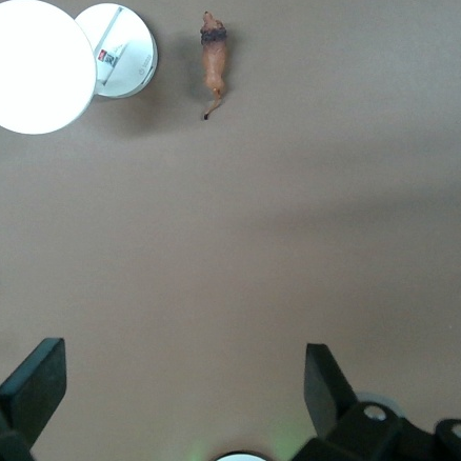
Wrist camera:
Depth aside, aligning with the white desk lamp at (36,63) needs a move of 5.9 in to the left and 7.1 in up.
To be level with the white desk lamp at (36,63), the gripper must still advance 8.7 in.
